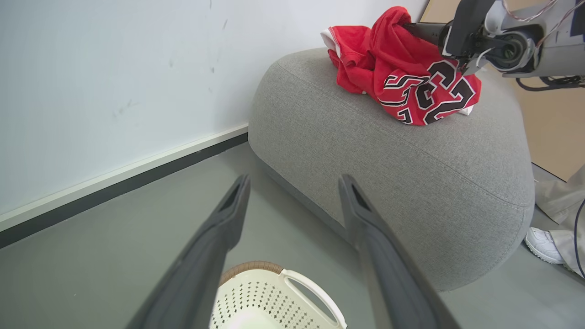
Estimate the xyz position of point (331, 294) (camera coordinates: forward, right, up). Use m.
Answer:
(0.456, 0.075, -0.252)

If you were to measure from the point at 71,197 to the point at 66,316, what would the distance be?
200 millimetres

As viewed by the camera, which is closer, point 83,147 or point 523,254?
point 83,147

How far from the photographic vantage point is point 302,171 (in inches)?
17.76

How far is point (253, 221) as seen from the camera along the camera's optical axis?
52.5 cm

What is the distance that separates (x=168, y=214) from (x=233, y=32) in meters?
0.42

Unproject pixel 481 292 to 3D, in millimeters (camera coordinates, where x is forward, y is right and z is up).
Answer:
(535, 470, -300)

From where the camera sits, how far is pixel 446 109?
1.073ft

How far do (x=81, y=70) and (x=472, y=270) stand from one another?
67.2 cm

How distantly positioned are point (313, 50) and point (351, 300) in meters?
0.53

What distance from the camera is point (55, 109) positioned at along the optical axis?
1.013 ft

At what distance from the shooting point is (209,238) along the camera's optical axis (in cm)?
7.5

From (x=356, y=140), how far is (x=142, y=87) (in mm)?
392

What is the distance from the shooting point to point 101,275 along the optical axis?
36.6 cm

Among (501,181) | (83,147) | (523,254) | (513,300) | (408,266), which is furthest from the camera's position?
(523,254)

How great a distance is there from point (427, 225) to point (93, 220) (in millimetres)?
611

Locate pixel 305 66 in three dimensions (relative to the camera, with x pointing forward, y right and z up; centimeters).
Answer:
(41.7, 2.0, 20.5)

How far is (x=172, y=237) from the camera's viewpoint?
444mm

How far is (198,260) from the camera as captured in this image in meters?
0.07

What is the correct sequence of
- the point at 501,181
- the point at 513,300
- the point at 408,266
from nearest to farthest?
the point at 408,266 < the point at 501,181 < the point at 513,300

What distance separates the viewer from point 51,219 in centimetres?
38.2

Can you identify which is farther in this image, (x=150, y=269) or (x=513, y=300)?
(x=513, y=300)

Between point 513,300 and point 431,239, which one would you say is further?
point 513,300
